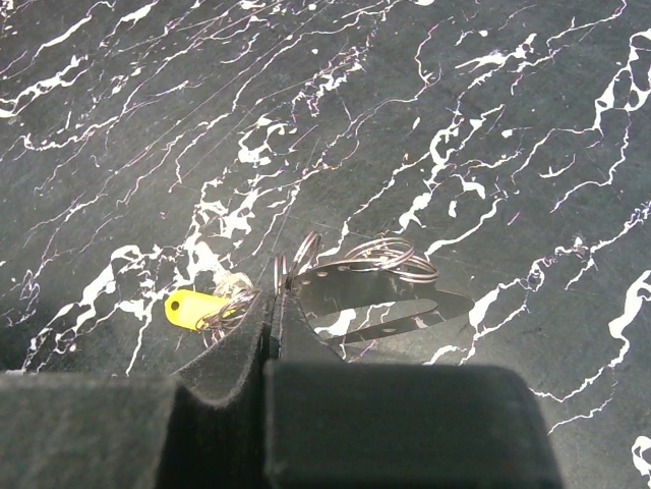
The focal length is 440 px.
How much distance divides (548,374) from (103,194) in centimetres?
30.7

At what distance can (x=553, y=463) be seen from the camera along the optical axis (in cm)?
3.1

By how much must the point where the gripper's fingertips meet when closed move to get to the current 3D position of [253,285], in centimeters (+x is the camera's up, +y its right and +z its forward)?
(-0.7, -2.8, 12.5)

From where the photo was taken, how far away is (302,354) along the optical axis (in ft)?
0.29

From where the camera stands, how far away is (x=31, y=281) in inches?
11.27

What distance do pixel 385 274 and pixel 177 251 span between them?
0.444 feet

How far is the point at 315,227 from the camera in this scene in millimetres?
285

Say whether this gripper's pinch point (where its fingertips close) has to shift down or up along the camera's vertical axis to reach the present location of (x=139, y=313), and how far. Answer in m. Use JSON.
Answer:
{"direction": "down", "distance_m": 0.024}

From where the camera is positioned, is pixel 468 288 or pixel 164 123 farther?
pixel 164 123

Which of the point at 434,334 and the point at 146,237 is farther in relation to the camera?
the point at 146,237

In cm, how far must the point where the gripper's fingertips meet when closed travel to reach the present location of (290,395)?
11.7

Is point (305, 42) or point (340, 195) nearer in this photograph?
point (340, 195)

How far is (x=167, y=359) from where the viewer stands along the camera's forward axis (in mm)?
259

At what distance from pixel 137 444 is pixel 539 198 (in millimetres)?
293

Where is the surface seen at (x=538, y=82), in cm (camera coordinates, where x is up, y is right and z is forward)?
(11.2, 14.7, 31.4)

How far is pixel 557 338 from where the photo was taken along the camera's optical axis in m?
0.25

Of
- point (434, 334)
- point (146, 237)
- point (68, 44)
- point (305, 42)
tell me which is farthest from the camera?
point (68, 44)

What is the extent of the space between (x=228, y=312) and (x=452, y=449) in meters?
0.25

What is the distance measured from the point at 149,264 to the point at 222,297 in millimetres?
58

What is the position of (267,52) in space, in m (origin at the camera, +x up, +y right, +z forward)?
(0.152, -0.047, 0.348)

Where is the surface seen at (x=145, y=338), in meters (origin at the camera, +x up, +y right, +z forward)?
(-0.058, -0.111, 0.265)

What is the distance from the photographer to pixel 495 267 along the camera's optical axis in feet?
0.87

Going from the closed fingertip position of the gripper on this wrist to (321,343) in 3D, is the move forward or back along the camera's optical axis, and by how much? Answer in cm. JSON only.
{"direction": "back", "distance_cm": 5.1}

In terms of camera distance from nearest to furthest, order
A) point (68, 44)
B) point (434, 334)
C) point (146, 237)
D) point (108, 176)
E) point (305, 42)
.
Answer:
point (434, 334)
point (146, 237)
point (108, 176)
point (305, 42)
point (68, 44)

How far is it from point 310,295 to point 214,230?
7.9 cm

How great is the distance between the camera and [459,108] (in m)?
0.31

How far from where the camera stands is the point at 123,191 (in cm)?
30.8
